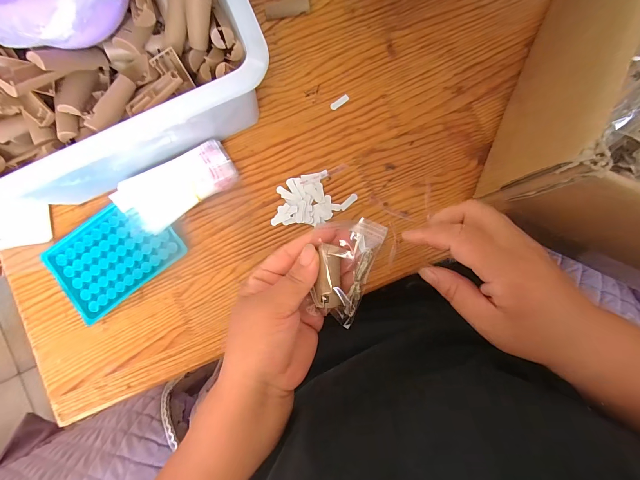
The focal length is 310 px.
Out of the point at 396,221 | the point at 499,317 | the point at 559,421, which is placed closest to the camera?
the point at 499,317

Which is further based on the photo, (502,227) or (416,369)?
(416,369)

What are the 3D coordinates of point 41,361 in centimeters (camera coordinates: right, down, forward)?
(-30.0, 13.1, 33.0)

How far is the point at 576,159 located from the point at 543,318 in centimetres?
9.9

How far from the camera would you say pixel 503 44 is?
0.336 metres

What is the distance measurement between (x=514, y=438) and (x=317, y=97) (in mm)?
361

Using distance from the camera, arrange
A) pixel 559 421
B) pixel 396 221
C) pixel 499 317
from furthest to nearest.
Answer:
pixel 396 221 > pixel 559 421 > pixel 499 317

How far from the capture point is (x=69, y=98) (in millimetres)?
233

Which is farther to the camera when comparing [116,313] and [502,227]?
[116,313]

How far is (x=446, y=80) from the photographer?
0.339 meters

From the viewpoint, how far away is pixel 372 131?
1.104 ft

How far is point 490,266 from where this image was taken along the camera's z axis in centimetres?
19.5

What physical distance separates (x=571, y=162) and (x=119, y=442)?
66.5 centimetres

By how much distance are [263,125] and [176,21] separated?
0.121 m

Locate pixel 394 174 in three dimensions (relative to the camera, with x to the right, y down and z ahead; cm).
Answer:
(8.1, -7.2, 33.5)

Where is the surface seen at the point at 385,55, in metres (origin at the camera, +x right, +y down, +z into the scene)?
(0.073, -0.206, 0.342)

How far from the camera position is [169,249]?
0.332 meters

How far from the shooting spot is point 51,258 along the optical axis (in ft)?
1.091

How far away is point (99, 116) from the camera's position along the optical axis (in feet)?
0.763

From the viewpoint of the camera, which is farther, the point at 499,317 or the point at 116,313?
the point at 116,313

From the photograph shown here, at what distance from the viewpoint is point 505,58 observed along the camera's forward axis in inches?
13.22

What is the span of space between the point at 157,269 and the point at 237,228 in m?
0.097

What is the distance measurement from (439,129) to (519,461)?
306mm
